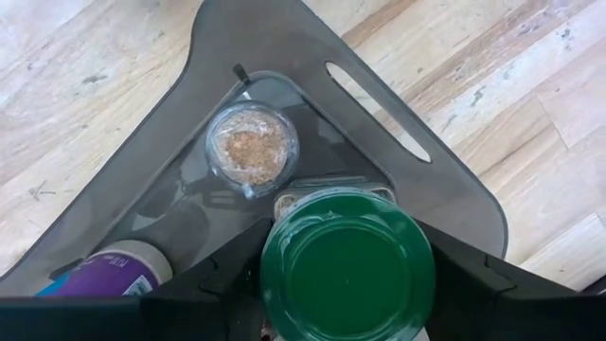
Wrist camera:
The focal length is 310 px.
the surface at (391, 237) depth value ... 74 mm.
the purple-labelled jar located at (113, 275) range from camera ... 137 mm.
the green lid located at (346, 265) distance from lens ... 74 mm.
